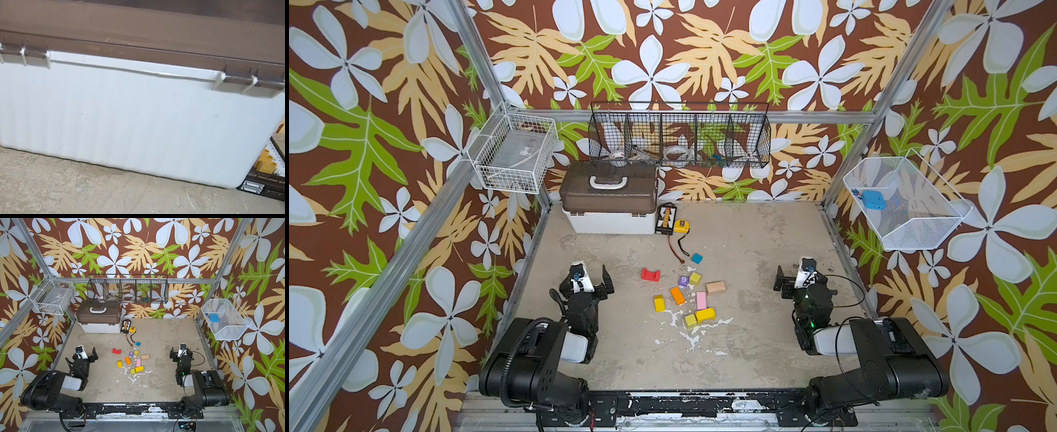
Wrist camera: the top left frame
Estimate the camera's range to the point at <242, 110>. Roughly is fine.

I'd estimate 0.31 metres.

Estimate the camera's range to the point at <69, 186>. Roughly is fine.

I'd estimate 0.30 metres.

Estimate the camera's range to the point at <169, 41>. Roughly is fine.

I'd estimate 0.28 metres.

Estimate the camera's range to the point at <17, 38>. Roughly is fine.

I'd estimate 0.26 metres.

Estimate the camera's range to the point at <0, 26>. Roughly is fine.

I'd estimate 0.26 metres.

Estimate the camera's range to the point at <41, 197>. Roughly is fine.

I'd estimate 0.27 metres.

